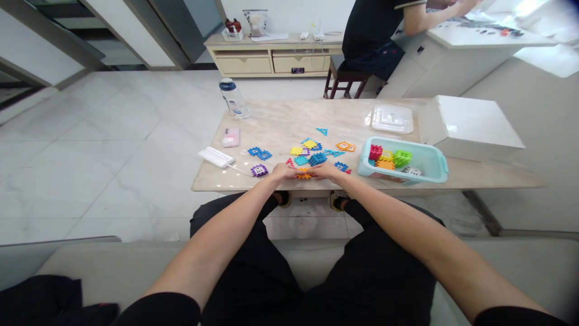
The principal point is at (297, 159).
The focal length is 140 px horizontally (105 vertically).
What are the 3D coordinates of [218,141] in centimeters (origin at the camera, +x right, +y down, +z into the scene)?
(-35.6, -11.1, 64.8)

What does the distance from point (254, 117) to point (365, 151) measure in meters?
0.593

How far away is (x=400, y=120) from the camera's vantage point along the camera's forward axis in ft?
2.356

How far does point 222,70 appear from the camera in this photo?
153.1 cm

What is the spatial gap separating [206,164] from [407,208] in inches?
26.32

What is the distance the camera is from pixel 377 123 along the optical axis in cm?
71.3

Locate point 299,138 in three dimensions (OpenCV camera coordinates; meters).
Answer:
(0.012, -0.138, 0.664)

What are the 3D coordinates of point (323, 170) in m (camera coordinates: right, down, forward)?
(0.081, 0.040, 0.439)

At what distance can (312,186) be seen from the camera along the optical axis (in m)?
0.540

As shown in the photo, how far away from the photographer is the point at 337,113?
2.558 feet

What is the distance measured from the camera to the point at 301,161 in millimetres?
594

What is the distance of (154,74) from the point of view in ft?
6.072

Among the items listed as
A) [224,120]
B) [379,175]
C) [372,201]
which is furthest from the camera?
[224,120]

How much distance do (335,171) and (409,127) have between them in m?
0.576

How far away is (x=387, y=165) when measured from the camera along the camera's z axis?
1.695 ft

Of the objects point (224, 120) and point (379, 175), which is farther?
point (224, 120)

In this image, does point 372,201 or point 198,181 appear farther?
point 198,181

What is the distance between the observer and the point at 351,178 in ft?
1.199

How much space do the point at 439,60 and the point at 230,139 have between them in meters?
1.184

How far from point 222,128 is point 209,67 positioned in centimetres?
195.8

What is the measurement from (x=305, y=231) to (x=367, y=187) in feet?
2.335

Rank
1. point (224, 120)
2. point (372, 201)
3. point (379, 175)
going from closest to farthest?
point (372, 201) < point (379, 175) < point (224, 120)
